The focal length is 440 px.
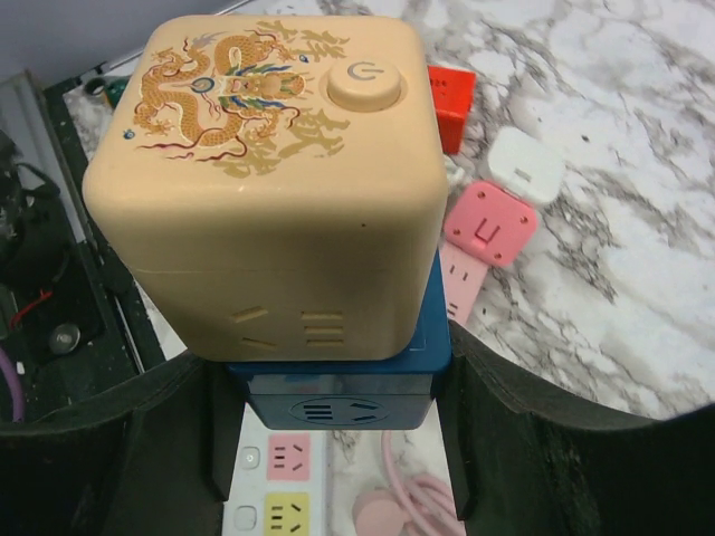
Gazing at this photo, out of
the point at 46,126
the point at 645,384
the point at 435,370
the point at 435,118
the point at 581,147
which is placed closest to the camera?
the point at 435,118

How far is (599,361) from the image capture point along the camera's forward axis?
0.37m

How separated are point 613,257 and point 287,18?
404mm

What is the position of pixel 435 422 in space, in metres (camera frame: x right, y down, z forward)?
(0.062, 0.127, 0.366)

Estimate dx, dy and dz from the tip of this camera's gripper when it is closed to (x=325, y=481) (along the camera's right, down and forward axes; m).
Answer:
(-0.021, 0.143, 0.187)

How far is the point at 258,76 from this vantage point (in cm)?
7.7

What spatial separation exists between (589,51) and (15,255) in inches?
24.63

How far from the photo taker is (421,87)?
0.08 m

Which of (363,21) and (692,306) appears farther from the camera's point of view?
(692,306)

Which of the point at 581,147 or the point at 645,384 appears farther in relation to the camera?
the point at 581,147

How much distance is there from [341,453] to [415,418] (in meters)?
0.25

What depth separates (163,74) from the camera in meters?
0.08

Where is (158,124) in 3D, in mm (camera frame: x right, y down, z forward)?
(-32, -23, 69)

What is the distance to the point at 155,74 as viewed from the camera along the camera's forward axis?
77 millimetres

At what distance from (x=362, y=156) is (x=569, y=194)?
0.42 meters

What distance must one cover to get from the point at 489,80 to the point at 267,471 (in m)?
0.45

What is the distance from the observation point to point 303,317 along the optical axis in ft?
0.28

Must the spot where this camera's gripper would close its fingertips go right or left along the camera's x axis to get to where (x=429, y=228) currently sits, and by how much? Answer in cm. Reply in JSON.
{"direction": "right", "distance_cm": 1.7}

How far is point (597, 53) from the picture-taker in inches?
19.26

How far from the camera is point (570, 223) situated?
419 millimetres

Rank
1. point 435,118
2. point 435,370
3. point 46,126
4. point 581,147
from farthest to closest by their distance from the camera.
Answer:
point 46,126 > point 581,147 > point 435,370 > point 435,118

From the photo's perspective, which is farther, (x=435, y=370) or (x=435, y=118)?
(x=435, y=370)

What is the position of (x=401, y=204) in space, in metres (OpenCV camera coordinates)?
(0.006, -0.009, 0.063)

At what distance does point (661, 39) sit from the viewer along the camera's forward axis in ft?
1.60

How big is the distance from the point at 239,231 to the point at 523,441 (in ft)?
0.17

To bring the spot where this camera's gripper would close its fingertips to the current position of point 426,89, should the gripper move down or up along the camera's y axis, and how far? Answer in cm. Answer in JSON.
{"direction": "up", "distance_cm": 5.1}

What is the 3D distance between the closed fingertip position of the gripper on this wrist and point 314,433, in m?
0.23
